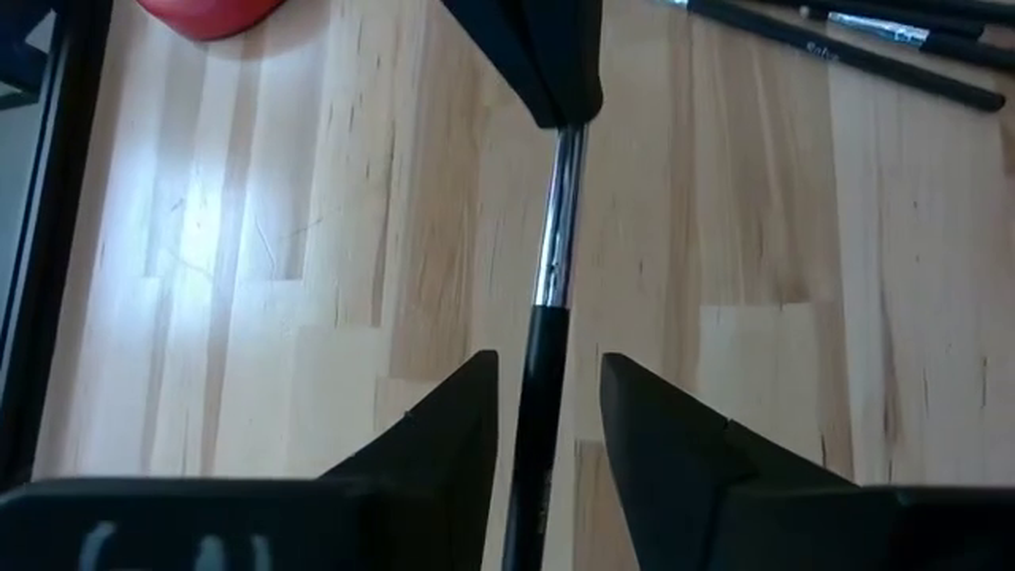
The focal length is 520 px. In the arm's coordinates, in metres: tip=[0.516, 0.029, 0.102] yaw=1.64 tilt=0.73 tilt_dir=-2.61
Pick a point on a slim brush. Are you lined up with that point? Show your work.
Slim brush: pixel (546, 302)
Where the gripper would land if lowered vertically: (558, 380)
Offset right in the image ≈ 0.002 m
Offset up in the image ≈ 0.014 m
Image right, in the arm's axes = (cos(yaw), sin(yaw)) = (cos(1.64), sin(1.64)) = (-0.069, 0.998)
Image up, in the arm's axes = (-sin(yaw), cos(yaw)) = (-0.998, -0.069)
Move = offset right * image right + offset up * image up = 0.002 * (-0.069, 0.998) + 0.014 * (-0.998, -0.069) = (-0.014, 0.001) m
New position = tip + move = (0.516, 0.029) + (-0.014, 0.001) = (0.502, 0.030) m
Length of the move = sqrt((-0.014)^2 + 0.001^2) = 0.014 m
Lined up (within 0.02 m)? 0.014 < 0.02, so yes
